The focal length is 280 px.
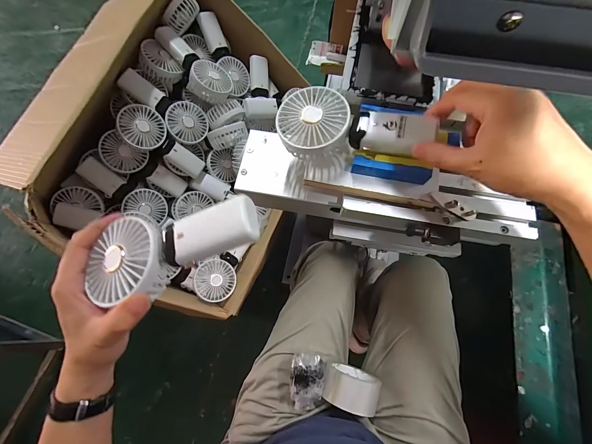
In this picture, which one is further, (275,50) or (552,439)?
(275,50)

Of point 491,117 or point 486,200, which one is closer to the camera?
point 491,117

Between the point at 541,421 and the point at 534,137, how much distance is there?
510 millimetres

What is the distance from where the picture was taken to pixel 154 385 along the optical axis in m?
1.00

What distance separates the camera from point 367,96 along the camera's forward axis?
0.36 meters

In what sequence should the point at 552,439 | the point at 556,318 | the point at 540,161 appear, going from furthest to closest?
the point at 556,318
the point at 552,439
the point at 540,161

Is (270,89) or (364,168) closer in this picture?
(364,168)

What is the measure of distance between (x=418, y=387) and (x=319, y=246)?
0.31m

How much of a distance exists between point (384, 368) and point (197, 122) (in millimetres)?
624

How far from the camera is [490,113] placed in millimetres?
245

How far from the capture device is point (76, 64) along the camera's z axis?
579 millimetres

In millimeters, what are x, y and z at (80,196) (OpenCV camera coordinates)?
(-433, -52, 564)

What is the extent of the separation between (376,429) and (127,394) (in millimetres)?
923

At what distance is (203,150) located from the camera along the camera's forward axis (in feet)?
2.22

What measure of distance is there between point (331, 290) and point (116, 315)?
0.35 metres

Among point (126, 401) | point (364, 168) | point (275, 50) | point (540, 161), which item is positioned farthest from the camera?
point (126, 401)

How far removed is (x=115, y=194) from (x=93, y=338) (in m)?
0.41

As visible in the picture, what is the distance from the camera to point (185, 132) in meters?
0.62

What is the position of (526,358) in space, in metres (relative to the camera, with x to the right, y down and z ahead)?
(0.412, 0.243, 0.500)

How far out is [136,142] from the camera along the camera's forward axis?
0.56m

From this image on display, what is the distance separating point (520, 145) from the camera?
0.24 m

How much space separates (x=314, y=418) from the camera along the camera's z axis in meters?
0.46

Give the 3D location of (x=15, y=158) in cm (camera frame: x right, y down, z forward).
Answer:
(-52.3, -11.8, 52.4)
